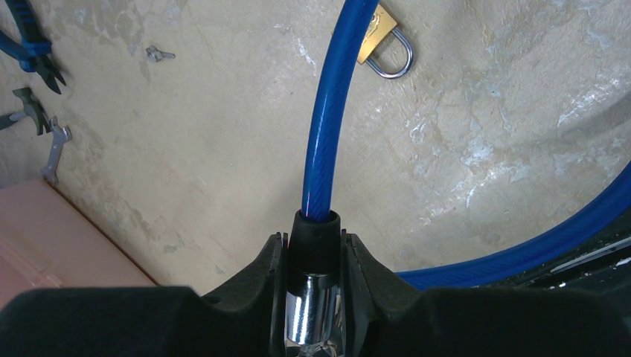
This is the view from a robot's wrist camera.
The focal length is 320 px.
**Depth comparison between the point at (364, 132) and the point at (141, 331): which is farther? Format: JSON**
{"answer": "point at (364, 132)"}

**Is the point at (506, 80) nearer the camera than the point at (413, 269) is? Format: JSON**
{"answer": true}

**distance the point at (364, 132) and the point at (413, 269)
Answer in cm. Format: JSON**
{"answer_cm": 14.5}

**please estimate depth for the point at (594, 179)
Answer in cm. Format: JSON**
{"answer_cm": 21.0}

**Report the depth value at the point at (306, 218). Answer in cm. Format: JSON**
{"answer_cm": 13.1}

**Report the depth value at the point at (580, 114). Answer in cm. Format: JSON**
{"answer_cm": 19.6}

